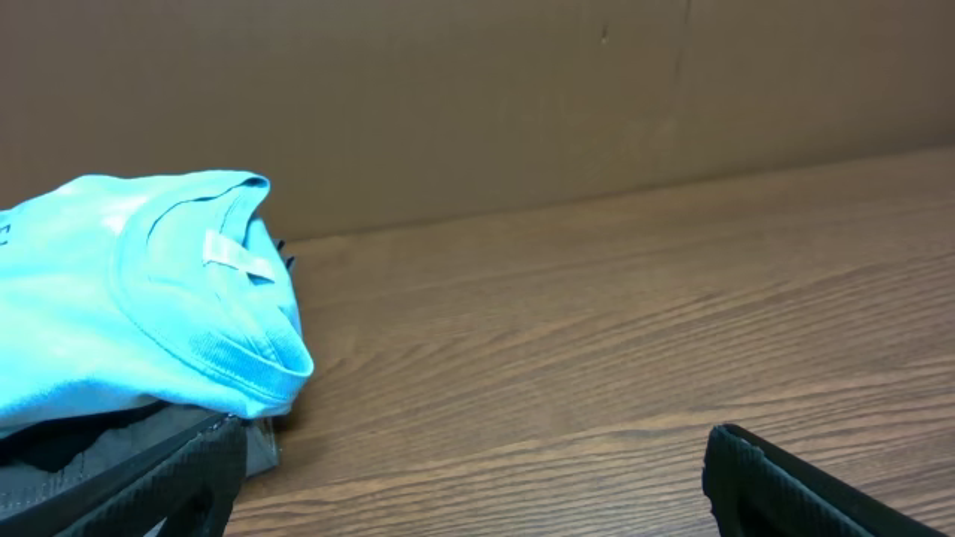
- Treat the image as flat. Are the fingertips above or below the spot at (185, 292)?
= below
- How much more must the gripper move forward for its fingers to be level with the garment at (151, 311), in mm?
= 150
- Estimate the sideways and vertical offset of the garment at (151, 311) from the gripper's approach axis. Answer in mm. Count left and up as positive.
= (175, -61)
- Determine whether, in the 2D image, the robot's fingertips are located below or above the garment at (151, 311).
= below
